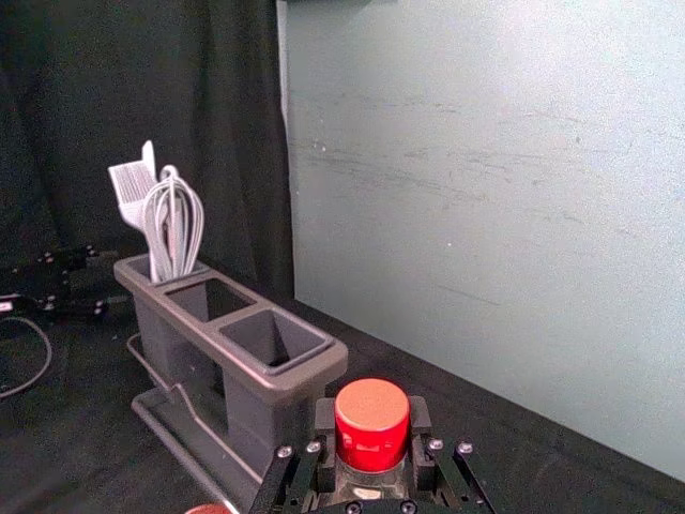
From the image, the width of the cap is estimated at 25 mm.
